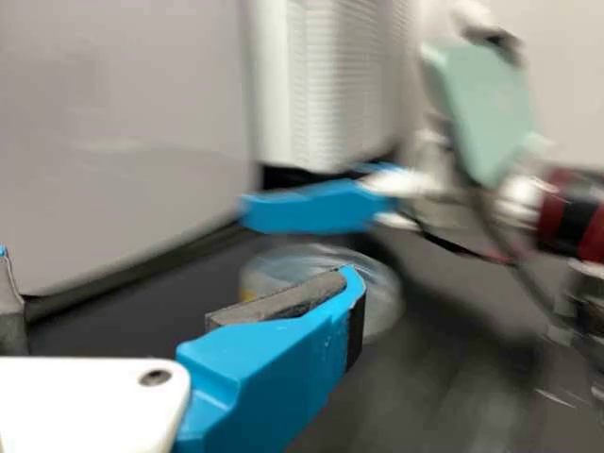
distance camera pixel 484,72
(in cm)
24.4 centimeters, roughly.
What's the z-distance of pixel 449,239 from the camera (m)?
Close to 0.299 meters.
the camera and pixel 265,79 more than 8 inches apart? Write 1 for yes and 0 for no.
1
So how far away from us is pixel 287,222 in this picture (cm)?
33.9 centimeters from the camera.
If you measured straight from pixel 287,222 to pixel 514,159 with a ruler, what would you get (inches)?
My estimate is 6.5 inches.
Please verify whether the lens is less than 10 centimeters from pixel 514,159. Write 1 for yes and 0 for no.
0
